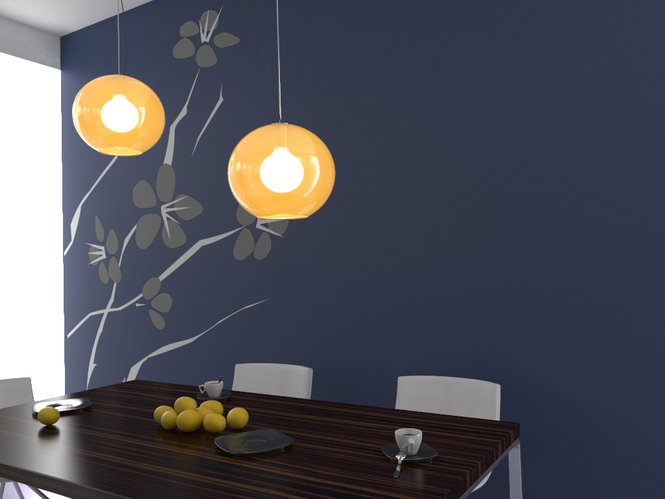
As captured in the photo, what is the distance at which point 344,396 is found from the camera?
3549mm

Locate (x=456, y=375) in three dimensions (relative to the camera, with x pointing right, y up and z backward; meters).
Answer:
(0.68, -0.70, -3.17)

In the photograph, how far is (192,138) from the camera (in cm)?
427

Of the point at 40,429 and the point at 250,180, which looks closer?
the point at 250,180

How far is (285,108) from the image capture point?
382 cm

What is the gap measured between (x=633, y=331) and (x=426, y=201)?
1.24 meters

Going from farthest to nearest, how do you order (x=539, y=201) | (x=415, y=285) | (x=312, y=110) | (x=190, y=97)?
(x=190, y=97) → (x=312, y=110) → (x=415, y=285) → (x=539, y=201)

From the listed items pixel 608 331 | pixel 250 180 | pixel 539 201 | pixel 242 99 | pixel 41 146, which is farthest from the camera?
pixel 41 146

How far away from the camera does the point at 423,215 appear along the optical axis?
10.8 feet

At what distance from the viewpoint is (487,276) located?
10.1 feet

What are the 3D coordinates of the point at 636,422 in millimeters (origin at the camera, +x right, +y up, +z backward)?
(1429, -813, -2705)

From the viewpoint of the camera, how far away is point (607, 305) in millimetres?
2780

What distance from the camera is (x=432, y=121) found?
3268 millimetres

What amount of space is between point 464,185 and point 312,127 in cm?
110

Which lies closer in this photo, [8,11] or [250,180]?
[250,180]

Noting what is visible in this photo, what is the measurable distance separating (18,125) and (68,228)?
3.39 feet

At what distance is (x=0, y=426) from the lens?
2211 millimetres

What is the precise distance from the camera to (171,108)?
4.40 metres

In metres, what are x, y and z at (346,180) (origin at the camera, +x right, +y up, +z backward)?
(0.09, 0.42, -3.56)

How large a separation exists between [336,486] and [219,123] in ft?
10.3

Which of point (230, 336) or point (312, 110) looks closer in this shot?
point (312, 110)

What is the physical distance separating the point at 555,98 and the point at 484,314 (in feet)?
3.84

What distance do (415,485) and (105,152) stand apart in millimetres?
1808
